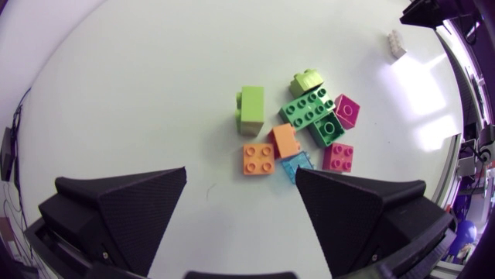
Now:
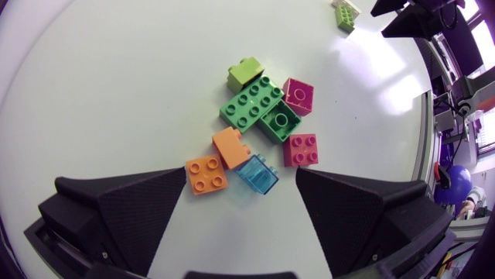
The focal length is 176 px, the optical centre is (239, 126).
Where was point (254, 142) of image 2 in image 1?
[303, 142]
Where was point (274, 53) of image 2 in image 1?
[332, 69]
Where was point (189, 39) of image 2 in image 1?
[260, 40]
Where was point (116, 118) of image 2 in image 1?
[184, 94]
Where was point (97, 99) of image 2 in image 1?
[167, 74]
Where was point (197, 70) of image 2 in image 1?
[265, 70]
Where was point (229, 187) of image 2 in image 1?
[273, 174]
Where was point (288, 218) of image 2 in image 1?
hidden
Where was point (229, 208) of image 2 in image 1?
[268, 193]
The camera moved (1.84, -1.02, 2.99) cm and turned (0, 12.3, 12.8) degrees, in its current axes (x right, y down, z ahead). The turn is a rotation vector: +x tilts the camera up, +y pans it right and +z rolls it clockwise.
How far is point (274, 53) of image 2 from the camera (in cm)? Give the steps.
Match in image 1: (332, 69)
Lens distortion: too large to triangulate
Depth ≈ 21.2 cm
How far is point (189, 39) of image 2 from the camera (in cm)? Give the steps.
Match in image 1: (260, 40)
Lens distortion: too large to triangulate
Depth ≈ 20.1 cm
